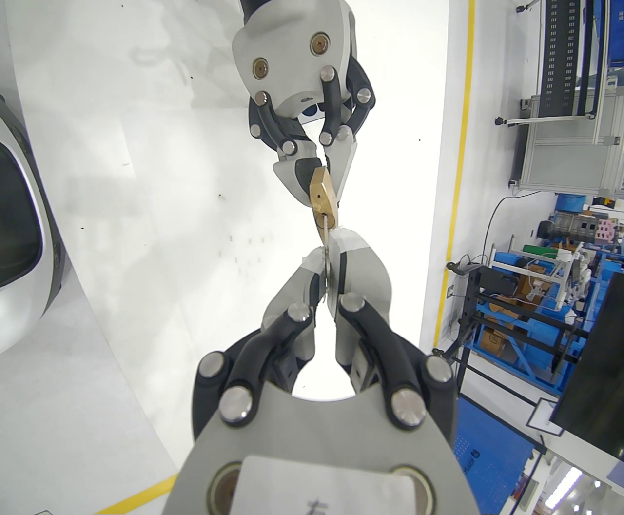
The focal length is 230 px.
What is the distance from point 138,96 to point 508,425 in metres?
3.924

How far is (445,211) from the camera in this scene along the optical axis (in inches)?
75.31

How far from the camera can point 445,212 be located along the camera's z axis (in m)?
1.916

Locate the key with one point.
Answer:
(325, 233)

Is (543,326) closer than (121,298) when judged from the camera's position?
No

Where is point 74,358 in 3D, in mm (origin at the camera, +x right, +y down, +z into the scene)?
(-899, 400, 788)

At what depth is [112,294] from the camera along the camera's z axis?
0.779 feet

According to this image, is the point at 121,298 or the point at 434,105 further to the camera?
the point at 434,105

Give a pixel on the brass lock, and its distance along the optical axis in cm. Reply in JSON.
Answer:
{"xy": [323, 194], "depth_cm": 13.9}

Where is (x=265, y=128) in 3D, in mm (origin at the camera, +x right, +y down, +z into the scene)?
(-31, -78, 146)

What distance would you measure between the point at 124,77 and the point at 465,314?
2808 mm

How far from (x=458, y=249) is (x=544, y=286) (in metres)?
1.440

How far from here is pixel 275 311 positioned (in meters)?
0.090

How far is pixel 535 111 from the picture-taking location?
7.367 ft

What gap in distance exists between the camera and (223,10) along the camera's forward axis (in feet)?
0.708

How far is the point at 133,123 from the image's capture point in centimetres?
20.7

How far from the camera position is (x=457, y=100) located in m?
1.698

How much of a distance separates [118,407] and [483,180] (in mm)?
3105

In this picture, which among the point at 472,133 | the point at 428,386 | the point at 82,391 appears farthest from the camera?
the point at 472,133
